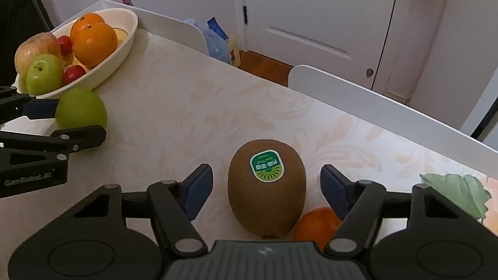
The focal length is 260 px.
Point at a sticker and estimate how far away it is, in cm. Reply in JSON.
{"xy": [268, 166], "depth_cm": 15.0}
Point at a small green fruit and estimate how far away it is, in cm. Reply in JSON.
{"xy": [80, 107], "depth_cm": 18.0}
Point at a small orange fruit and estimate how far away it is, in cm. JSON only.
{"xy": [89, 18], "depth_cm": 29.4}
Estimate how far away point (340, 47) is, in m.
1.186
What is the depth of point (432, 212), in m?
0.072
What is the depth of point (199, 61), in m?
0.278
